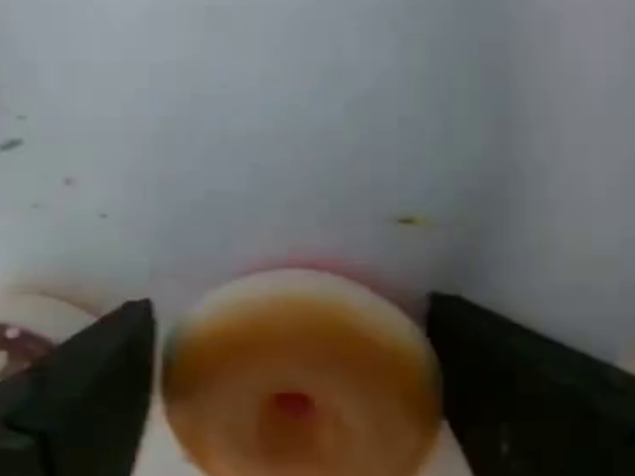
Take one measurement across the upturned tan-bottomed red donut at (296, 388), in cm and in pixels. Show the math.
Physical size ≈ 4.7 cm
Opposite edges: (161, 392), (440, 392)
Apparent size = 440 - 161 = 279 px
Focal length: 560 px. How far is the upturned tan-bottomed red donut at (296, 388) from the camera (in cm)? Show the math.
Distance = focal length · physical size / apparent size = 560 · 4.7 / 279 = 9.4 cm
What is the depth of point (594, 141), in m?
0.08
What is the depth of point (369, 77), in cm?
8.7
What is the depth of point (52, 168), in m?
0.11
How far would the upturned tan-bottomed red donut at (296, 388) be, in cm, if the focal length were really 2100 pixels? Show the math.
Distance = focal length · physical size / apparent size = 2100 · 4.7 / 279 = 35.4 cm
